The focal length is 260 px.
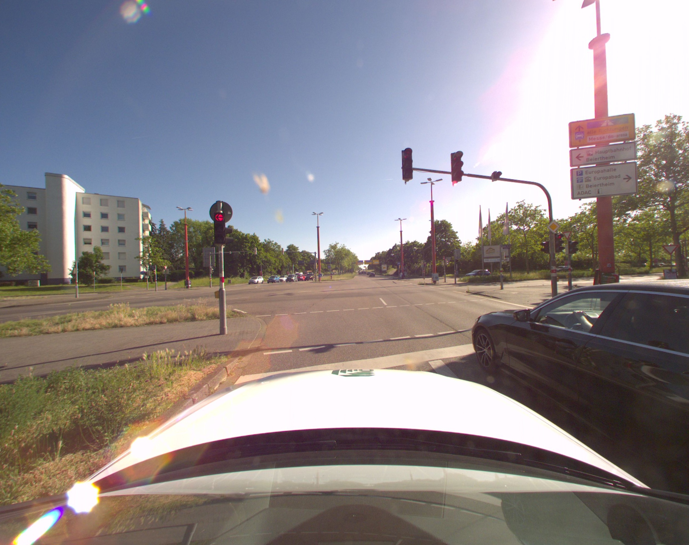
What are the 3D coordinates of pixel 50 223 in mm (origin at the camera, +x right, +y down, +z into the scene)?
(-54774, -8568, 47237)

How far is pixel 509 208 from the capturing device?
1327 inches

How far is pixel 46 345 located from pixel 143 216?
6897 cm

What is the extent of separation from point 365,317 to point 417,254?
67467 millimetres

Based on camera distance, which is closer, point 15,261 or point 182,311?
point 182,311

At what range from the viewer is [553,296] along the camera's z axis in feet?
9.54

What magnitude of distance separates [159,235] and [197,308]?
87386 millimetres

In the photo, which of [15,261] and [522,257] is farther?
[522,257]

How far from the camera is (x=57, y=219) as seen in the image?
47.7 meters

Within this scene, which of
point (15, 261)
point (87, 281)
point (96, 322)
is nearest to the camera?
point (96, 322)

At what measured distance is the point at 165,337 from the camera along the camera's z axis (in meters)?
6.64

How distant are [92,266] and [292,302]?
50277mm

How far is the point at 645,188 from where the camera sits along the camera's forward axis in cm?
2633

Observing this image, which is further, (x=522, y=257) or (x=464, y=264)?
(x=522, y=257)

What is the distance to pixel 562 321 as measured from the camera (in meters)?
2.88

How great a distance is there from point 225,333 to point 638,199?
37.6 m

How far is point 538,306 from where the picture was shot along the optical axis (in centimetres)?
299

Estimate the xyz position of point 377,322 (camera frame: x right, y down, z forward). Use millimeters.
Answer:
(879, 1574, 7966)

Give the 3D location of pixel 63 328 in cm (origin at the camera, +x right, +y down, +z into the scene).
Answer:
(-898, 178, 809)

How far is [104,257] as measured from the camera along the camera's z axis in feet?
177

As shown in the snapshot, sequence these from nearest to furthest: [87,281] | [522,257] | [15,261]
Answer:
[15,261] → [87,281] → [522,257]

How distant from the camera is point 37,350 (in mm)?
5901

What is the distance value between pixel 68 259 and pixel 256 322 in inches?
2527
